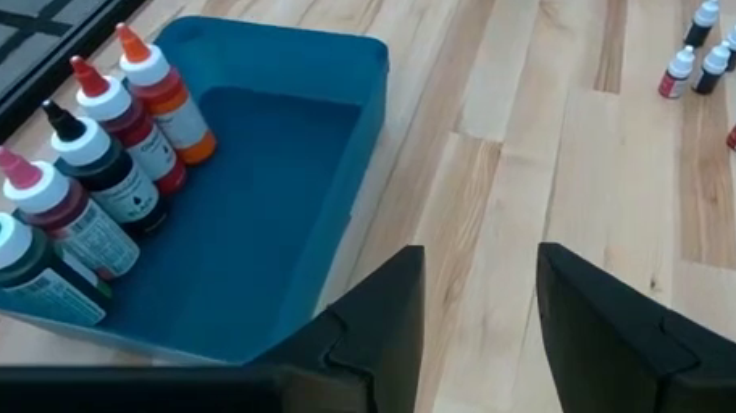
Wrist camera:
Operator: How far to the left or right of where the gripper is pointing is the red-tipped bottle @ (105,100)?
Robot: left 218 mm
Operator: How far to the left or right of where the gripper is pointing is the orange bottle @ (155,83)?
Robot: left 201 mm
Operator: Determine the axial distance between the fingertips and the red-tipped bottle @ (105,100).
Robot: roughly 224 mm
Operator: How much does the wrist need to advance for the fingertips to be even with the orange bottle @ (155,83)?
Robot: roughly 254 mm
